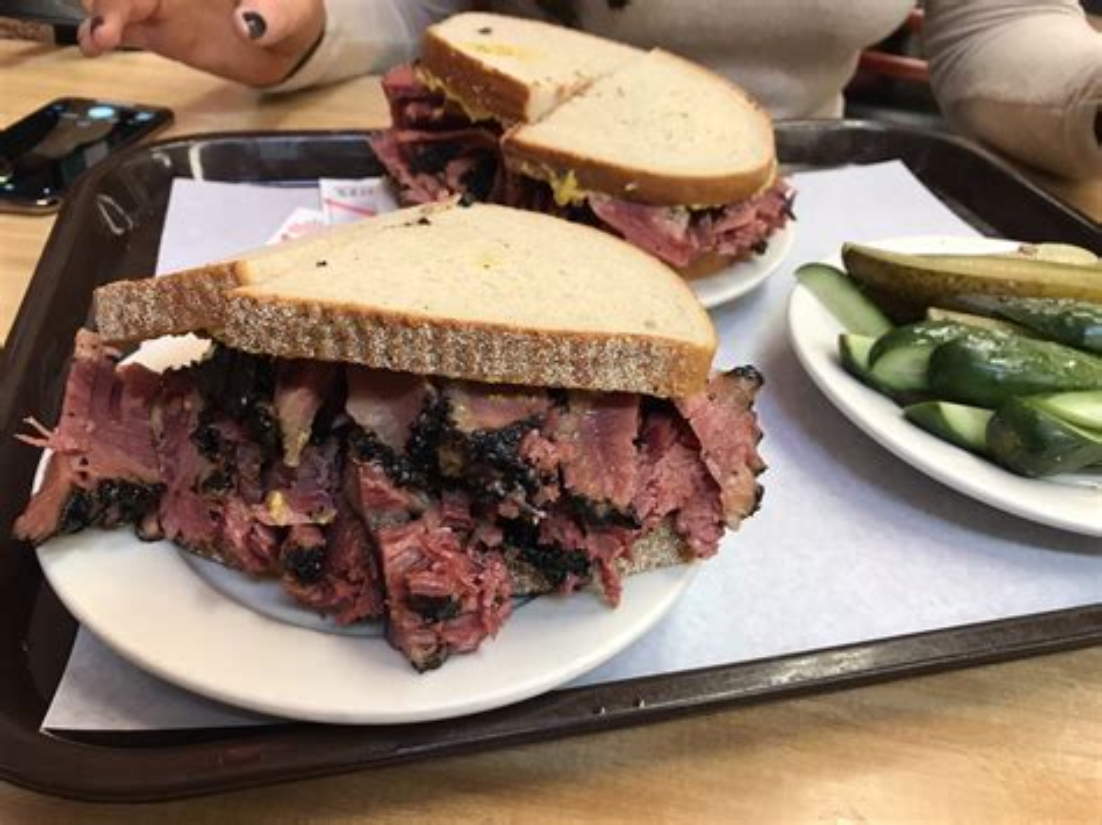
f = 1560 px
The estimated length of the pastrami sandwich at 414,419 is 17.2 cm.
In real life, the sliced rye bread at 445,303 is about 14.8 cm long.
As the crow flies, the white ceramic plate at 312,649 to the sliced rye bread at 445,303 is 8.8 cm.
